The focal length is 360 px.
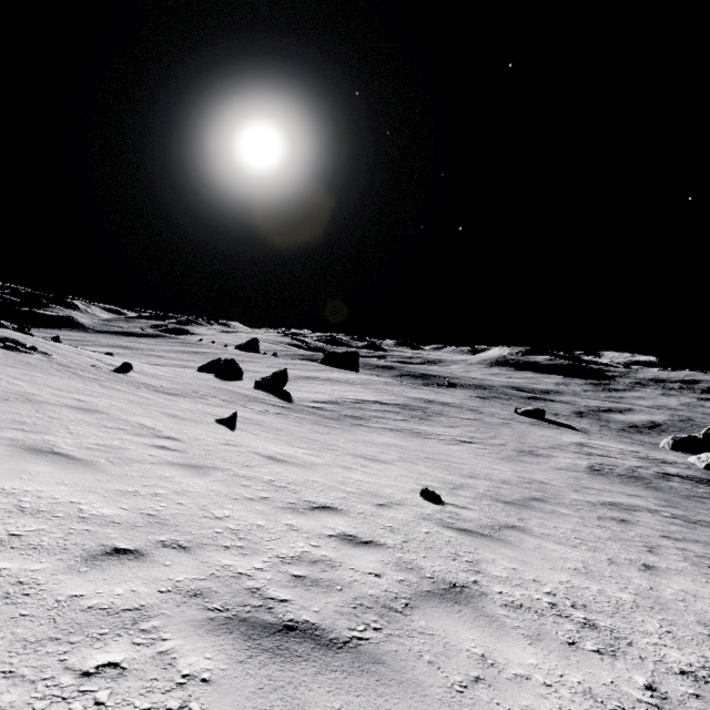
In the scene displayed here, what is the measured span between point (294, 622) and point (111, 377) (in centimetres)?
1654

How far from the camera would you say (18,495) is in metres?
3.06

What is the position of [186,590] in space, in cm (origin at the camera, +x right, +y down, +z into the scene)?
(-111, 156, 234)

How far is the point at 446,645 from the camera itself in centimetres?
251

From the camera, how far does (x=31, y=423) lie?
573 cm

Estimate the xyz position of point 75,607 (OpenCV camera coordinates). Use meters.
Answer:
(-1.51, 1.37, 1.93)

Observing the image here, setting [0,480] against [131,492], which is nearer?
[0,480]

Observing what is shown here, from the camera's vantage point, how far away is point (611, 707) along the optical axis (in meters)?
2.28

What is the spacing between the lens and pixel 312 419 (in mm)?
18406

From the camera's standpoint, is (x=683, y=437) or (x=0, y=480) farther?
(x=683, y=437)

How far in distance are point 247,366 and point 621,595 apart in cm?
7019

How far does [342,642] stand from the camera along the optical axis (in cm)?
223

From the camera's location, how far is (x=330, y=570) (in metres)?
3.19

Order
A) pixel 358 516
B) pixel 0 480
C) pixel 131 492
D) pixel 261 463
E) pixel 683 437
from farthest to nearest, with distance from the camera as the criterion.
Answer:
pixel 683 437 → pixel 261 463 → pixel 358 516 → pixel 131 492 → pixel 0 480

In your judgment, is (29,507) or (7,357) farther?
(7,357)

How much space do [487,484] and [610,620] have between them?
25.8 ft

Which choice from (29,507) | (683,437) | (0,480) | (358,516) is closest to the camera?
(29,507)

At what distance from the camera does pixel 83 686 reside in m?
1.49

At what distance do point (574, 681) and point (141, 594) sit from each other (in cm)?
294

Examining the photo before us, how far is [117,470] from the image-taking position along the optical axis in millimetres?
4434

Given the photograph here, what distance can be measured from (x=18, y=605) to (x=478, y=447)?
1976 cm

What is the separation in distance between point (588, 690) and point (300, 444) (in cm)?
970

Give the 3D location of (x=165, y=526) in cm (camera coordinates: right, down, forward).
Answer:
(-171, 155, 322)
